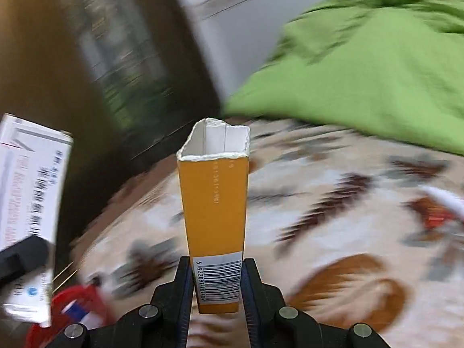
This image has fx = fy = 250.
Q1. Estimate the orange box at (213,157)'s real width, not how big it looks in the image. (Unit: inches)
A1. Looks like 0.9 in.

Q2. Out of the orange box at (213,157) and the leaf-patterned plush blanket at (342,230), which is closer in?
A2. The orange box is closer.

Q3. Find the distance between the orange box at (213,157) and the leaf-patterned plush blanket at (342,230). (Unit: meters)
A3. Roughly 0.295 m in a straight line.

